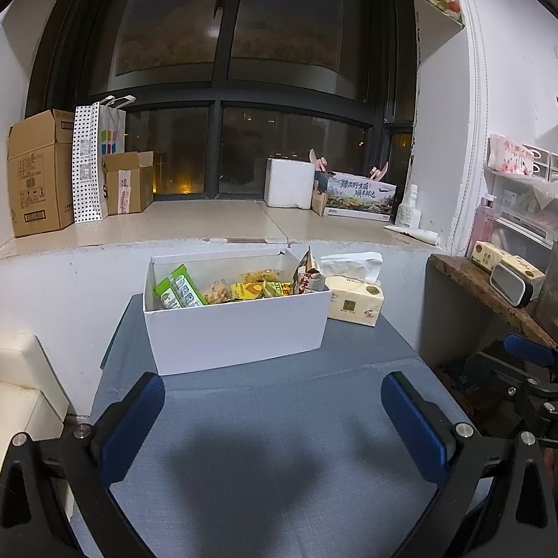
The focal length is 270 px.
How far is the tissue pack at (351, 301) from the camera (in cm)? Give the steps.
Physical size: about 9.0 cm
Edges: (348, 321), (356, 279)
Apparent size = sqrt((356 - 348)^2 + (321 - 279)^2) = 43 px
Distance from the camera = focal length * physical size / apparent size = 270 * 9.0 / 43 = 56.5 cm
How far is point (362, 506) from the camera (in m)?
0.219
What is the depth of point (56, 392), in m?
0.629
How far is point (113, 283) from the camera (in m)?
0.551
